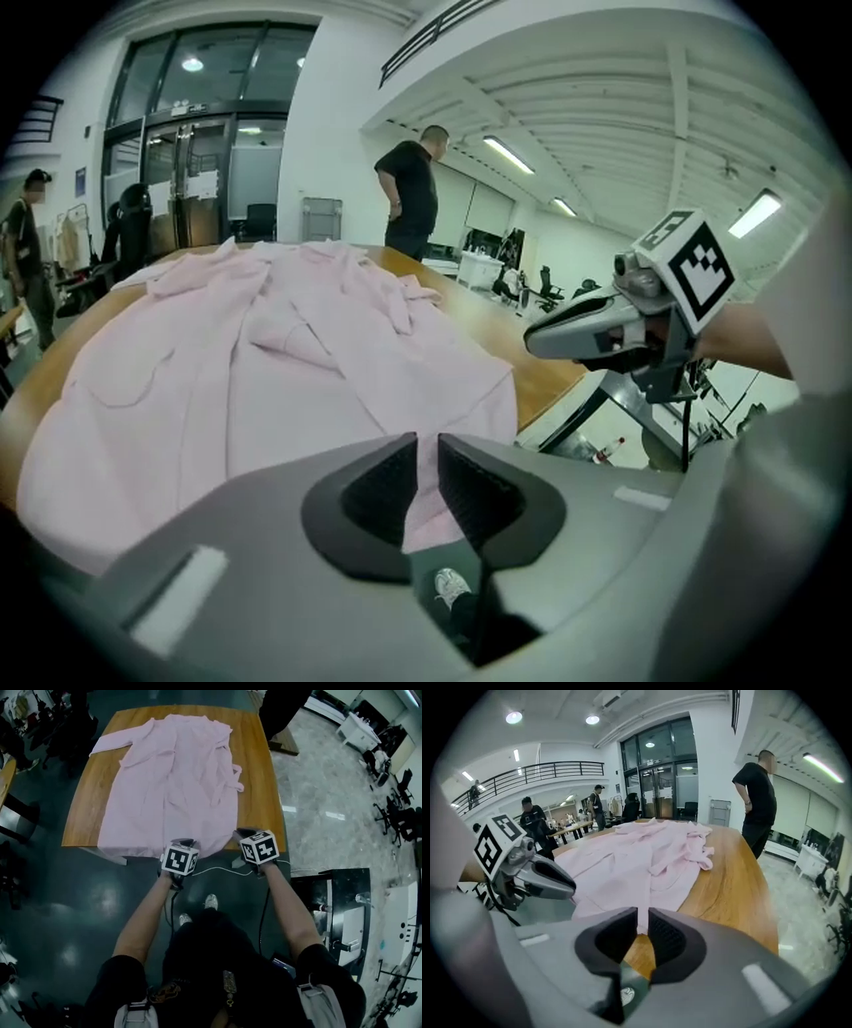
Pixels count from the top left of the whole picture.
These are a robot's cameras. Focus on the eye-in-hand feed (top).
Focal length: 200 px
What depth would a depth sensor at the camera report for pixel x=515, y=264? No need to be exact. 546 centimeters
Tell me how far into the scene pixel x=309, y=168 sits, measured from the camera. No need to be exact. 236 centimeters
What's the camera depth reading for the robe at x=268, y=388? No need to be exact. 15 centimeters
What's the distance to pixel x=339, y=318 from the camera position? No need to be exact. 25 centimeters
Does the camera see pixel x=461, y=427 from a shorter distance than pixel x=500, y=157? yes
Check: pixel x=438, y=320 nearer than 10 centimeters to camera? no
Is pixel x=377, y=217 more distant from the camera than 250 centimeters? yes
